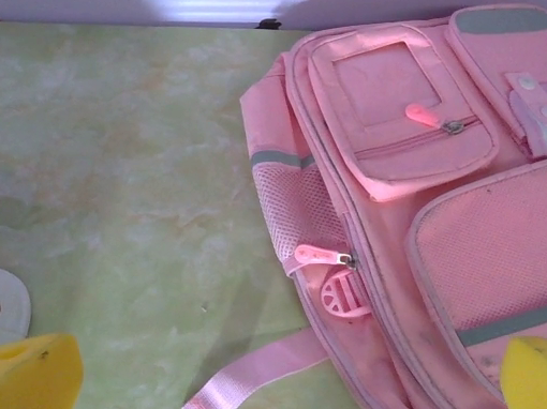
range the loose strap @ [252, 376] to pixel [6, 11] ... 42.1 centimetres
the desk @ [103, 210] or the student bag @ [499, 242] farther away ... The desk
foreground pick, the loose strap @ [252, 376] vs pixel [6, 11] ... The loose strap @ [252, 376]
